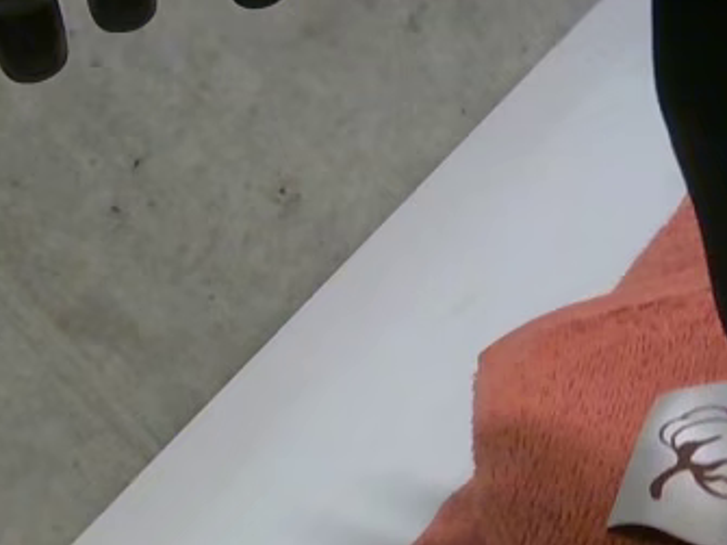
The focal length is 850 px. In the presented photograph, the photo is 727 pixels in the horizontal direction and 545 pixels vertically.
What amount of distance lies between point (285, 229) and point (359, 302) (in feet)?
0.46

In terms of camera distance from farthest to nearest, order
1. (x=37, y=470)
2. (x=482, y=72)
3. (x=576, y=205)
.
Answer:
(x=482, y=72)
(x=37, y=470)
(x=576, y=205)

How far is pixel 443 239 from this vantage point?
1.820 ft

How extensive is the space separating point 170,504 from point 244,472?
7.1 cm

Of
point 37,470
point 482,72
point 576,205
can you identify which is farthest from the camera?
point 482,72

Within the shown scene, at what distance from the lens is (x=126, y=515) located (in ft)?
1.77

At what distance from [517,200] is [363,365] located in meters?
0.14

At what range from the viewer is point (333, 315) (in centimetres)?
58.4

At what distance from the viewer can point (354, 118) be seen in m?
0.72

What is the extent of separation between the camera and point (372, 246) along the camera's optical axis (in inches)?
26.82

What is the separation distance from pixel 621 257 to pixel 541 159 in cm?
20.1

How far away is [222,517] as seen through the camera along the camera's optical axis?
41.5 centimetres

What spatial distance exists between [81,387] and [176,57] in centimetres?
26.0

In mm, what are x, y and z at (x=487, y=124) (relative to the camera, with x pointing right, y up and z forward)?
(105, 127, 759)

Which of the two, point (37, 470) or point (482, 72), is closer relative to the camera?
point (37, 470)

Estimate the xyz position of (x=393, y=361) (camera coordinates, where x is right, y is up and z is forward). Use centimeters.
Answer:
(1.5, -4.6, 43.4)

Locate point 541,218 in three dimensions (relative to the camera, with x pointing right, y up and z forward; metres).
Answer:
(0.092, 0.028, 0.462)

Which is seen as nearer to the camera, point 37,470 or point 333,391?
point 333,391

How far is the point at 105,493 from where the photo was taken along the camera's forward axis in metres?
0.59

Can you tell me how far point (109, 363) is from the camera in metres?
0.60

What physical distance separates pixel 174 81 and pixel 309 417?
1.048ft

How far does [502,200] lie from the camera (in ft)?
1.76

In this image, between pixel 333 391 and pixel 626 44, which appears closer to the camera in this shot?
pixel 333 391
